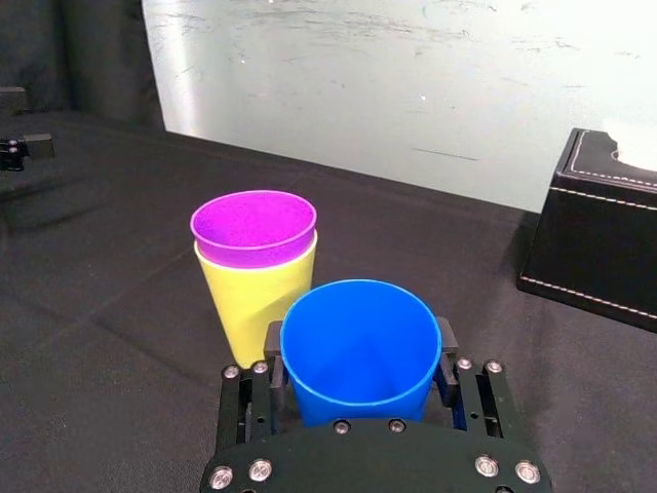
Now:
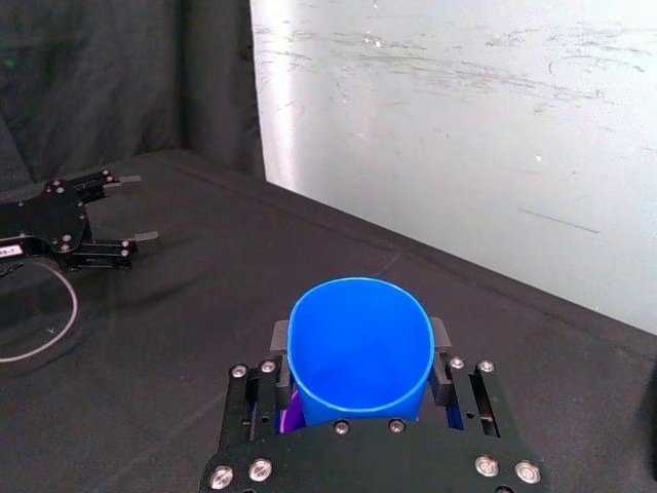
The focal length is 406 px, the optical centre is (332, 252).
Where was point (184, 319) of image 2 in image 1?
[89, 234]
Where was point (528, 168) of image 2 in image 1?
[415, 109]
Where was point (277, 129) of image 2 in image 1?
[176, 98]
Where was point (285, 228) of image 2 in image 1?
[191, 163]
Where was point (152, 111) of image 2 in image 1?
[30, 67]
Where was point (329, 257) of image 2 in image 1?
[237, 180]
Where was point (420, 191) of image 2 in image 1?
[323, 144]
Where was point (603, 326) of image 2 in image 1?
[479, 206]
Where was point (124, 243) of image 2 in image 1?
[12, 142]
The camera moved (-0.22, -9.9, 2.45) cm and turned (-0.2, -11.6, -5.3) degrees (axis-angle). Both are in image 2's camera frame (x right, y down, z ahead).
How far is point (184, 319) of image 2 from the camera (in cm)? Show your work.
Match in image 1: (89, 234)
Lens distortion: small
With the camera's turn undone = (89, 234) rotated by (0.2, 11.6, 5.3) degrees = (192, 217)
Disparity in y = 217 - 319 = -102 px
Pixels from centre = 217 - 252 = -35 px
Depth = (focal length · move down - pixels from centre · move ahead) / disparity = (406 · (-9.9) - (-35) · 2.45) / (-102) = (-4019.4 - (-85.75)) / (-102) = -3933.65 / (-102) = 38.6 cm
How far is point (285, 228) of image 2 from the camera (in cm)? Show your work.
Match in image 1: (191, 163)
Lens distortion: small
With the camera's turn undone = (191, 163) rotated by (0.2, 11.6, 5.3) degrees = (286, 157)
Disparity in y = 157 - 228 = -71 px
Pixels from centre = 157 - 252 = -95 px
Depth = (focal length · move down - pixels from centre · move ahead) / disparity = (406 · (-9.9) - (-95) · 2.45) / (-71) = (-4019.4 - (-232.75)) / (-71) = -3786.65 / (-71) = 53.3 cm
